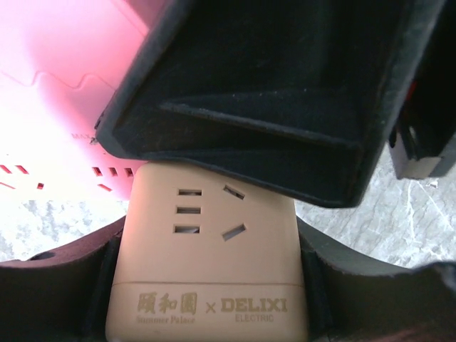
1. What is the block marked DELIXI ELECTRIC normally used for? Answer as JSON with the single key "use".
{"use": "plugging in electrical devices"}
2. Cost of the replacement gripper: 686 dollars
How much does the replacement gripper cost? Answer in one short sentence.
The replacement gripper costs 686 dollars.
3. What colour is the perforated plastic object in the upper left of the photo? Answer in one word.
Pink
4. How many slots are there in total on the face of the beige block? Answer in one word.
Five
